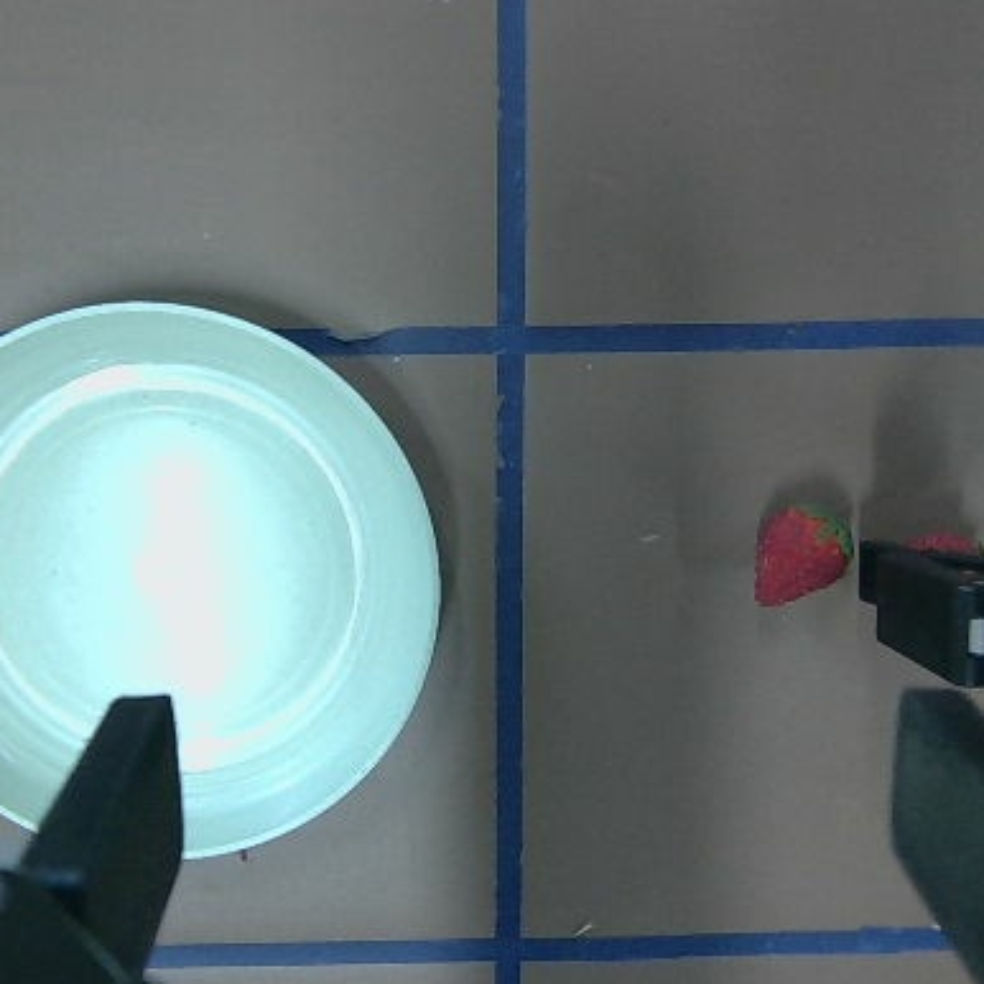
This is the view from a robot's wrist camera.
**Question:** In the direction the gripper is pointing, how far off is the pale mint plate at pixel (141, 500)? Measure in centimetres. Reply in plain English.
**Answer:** The axial distance from the jaws to the pale mint plate is 26.0 cm.

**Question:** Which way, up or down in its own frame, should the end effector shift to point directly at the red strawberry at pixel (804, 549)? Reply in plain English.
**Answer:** In the end effector's frame, pointing straight at the red strawberry at pixel (804, 549) requires the gripper to move down.

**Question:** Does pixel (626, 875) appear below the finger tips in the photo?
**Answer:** Yes.

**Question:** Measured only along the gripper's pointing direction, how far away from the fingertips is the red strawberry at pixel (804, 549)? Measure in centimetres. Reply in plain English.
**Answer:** The red strawberry at pixel (804, 549) lies ahead of the gripper tips, along the gripper axis, by 25.9 cm.

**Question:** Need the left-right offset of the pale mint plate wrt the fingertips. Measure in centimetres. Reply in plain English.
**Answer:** The left-right offset of the pale mint plate with respect to the end effector is 12.7 cm to the left.

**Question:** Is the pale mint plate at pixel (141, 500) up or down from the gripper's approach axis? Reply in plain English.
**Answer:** In the end effector's frame, the vertical direction toward the pale mint plate at pixel (141, 500) is down.

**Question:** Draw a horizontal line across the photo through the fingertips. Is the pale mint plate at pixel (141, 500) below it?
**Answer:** No.

